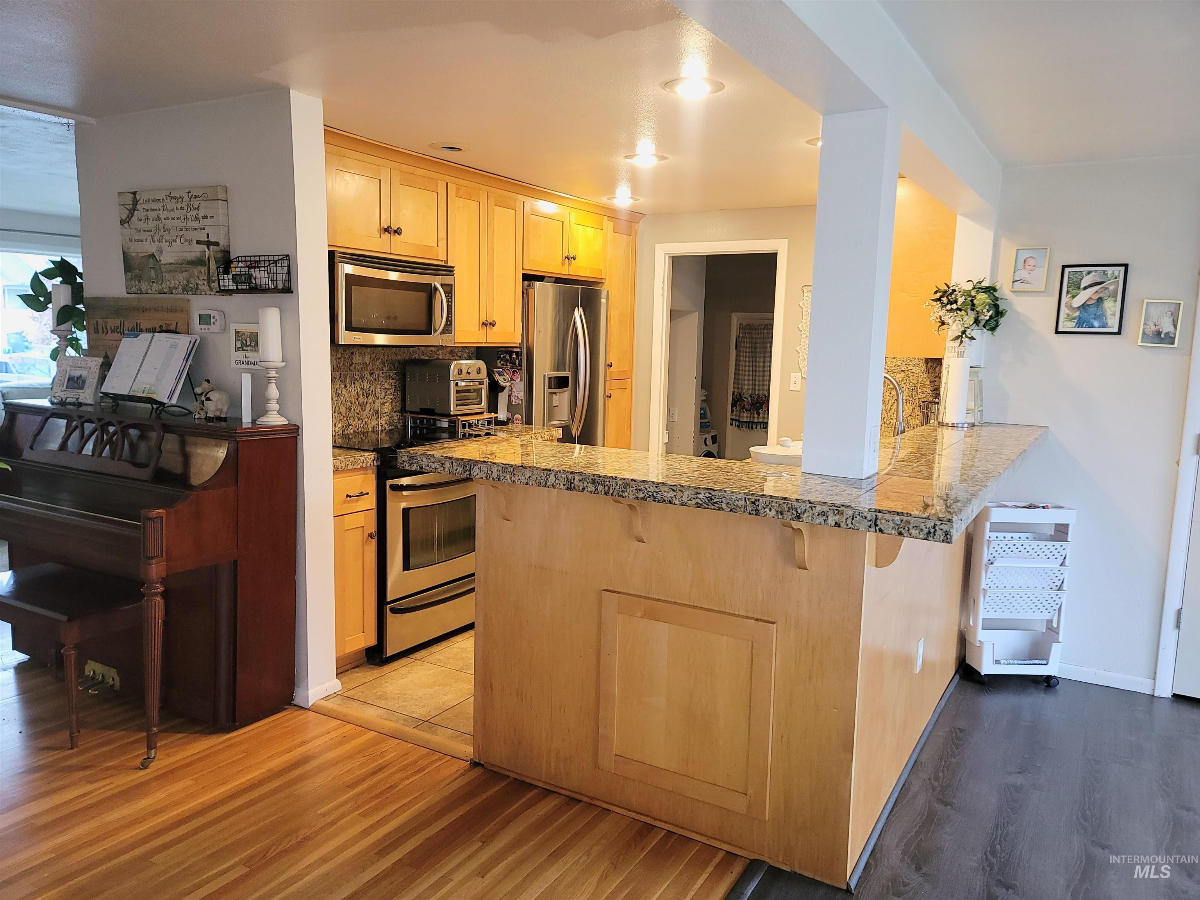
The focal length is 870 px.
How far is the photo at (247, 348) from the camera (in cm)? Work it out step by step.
Endpoints: (245, 323), (245, 369)
Physical size ≈ 16.9 cm
Size in the image = 369 − 323 = 46 px
Distance = focal length × physical size ÷ size in the image = 870 × 16.9 ÷ 46 = 319.6 cm
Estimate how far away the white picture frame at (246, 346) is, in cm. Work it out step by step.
Endpoints: (244, 323), (245, 369)
Physical size ≈ 17.0 cm
Size in the image = √((245 − 244)² + (369 − 323)²) = 46 px
Distance = focal length × physical size ÷ size in the image = 870 × 17.0 ÷ 46 = 321.5 cm
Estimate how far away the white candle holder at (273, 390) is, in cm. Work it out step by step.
Endpoints: (272, 361), (272, 425)
Physical size ≈ 23.3 cm
Size in the image = 425 − 361 = 64 px
Distance = focal length × physical size ÷ size in the image = 870 × 23.3 ÷ 64 = 316.7 cm
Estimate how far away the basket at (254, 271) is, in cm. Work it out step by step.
Endpoints: (217, 273), (290, 273)
Physical size ≈ 27.0 cm
Size in the image = 290 − 217 = 73 px
Distance = focal length × physical size ÷ size in the image = 870 × 27.0 ÷ 73 = 321.8 cm
